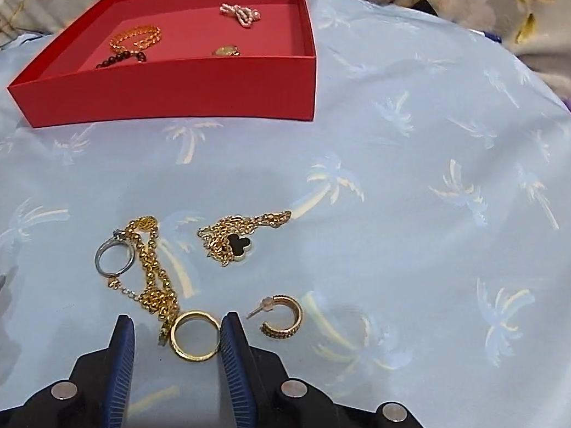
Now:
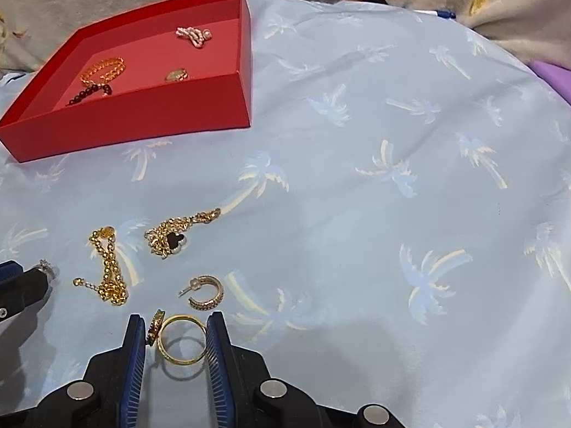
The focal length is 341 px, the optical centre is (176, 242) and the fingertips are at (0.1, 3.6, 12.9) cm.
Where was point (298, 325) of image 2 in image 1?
[386, 363]
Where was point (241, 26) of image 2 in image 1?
[305, 9]
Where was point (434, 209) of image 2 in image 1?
[503, 243]
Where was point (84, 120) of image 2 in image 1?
[115, 87]
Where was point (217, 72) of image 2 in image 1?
[277, 53]
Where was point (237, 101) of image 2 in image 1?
[304, 90]
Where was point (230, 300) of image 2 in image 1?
[309, 327]
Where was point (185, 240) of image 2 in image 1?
[251, 246]
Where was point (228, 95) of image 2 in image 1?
[293, 81]
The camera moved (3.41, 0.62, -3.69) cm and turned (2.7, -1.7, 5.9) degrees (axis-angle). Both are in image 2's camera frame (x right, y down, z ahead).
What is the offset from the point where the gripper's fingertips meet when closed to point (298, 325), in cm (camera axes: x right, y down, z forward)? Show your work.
Match in image 1: (386, 363)
Lens distortion: too large to triangulate
Depth ≈ 13.8 cm
Right of the camera ≈ 5.3 cm
Down from the camera ≈ 3.6 cm
Offset = (right, down, depth) - fingertips = (5.3, 3.6, 13.8) - (0.1, 3.6, 12.9) = (5.2, 0.0, 0.9) cm
Would the fingertips close on that exact spot? no
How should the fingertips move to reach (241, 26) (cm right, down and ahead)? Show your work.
Match in image 1: (305, 9)
Lens distortion: too large to triangulate
Depth ≈ 25.5 cm
Right of the camera ≈ 5.8 cm
Down from the camera ≈ -19.2 cm
Offset = (right, down, depth) - fingertips = (5.8, -19.2, 25.5) - (0.1, 3.6, 12.9) = (5.7, -22.8, 12.6) cm
Would the fingertips close on that exact spot? no
